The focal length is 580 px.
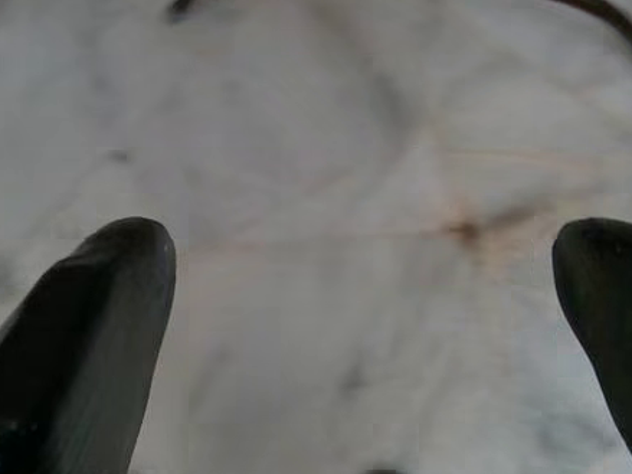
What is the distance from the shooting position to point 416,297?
68.1 cm

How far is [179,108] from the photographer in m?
0.806

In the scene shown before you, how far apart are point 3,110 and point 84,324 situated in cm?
91.2

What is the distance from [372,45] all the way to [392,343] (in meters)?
0.412

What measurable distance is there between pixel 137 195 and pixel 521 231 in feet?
1.637

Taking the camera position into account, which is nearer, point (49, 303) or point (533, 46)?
point (49, 303)

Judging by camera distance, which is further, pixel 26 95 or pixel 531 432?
pixel 26 95

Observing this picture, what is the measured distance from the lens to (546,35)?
2.608 feet

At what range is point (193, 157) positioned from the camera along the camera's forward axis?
0.790 m

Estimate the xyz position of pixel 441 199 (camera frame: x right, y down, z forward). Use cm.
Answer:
(15.5, -4.7, 73.3)

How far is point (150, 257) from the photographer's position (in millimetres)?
88

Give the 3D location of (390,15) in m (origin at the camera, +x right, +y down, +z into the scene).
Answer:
(0.105, -0.314, 0.811)

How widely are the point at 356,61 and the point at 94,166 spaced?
15.65 inches

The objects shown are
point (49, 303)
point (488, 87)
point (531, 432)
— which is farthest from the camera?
point (488, 87)

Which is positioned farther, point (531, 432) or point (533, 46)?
point (533, 46)

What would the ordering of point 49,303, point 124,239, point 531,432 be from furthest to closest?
point 531,432, point 124,239, point 49,303

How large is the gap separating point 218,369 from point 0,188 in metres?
0.424

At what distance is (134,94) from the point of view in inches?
32.12

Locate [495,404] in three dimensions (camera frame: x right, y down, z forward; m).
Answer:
(0.189, 0.176, 0.633)

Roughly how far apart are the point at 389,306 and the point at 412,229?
0.102 m

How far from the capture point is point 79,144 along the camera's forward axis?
0.806 m

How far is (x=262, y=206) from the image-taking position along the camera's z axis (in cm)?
76.8

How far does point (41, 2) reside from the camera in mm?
874
